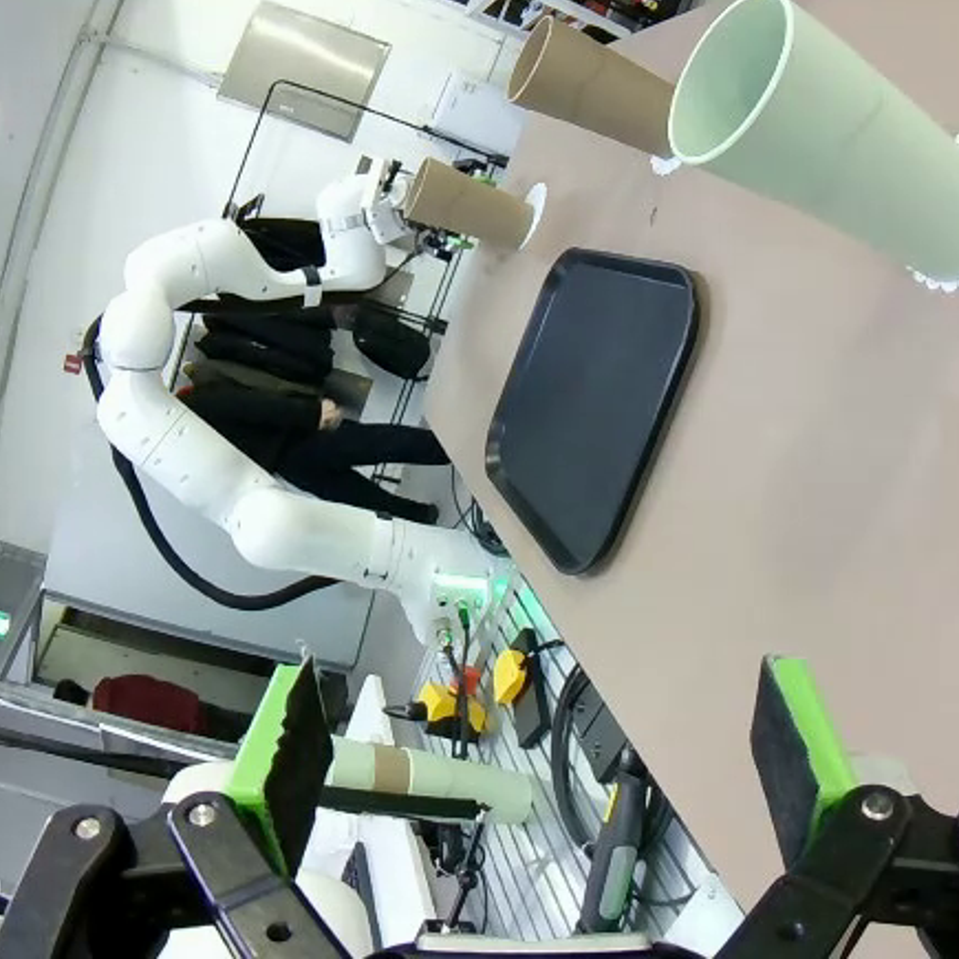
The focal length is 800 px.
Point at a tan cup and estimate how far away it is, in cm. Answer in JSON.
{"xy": [567, 78], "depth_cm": 61.3}
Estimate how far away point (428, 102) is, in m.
4.12
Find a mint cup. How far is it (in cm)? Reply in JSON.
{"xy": [783, 111], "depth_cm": 27.6}
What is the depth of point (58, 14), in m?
2.89
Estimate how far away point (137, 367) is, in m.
1.02
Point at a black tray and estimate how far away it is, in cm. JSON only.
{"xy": [587, 402], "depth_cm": 71.9}
